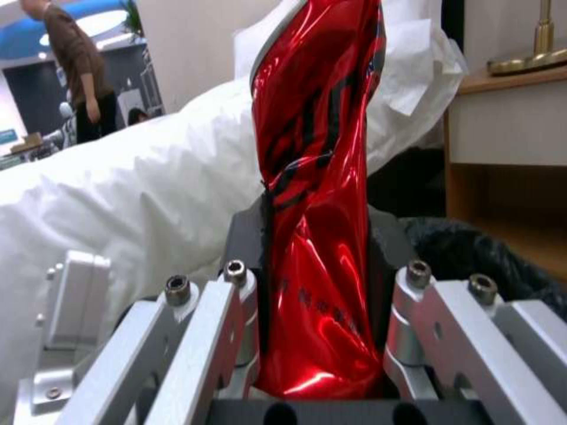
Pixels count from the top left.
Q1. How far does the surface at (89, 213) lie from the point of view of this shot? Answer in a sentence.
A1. The distance between the camera and the surface at (89, 213) comes out to 38.7 cm.

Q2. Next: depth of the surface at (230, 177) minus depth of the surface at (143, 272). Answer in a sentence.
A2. The additional distance from the camera to the surface at (230, 177), beyond the surface at (143, 272), is 7.6 cm.

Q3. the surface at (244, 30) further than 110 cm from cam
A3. Yep.

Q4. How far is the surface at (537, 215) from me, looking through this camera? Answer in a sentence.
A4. The distance from the camera to the surface at (537, 215) is 94.0 cm.

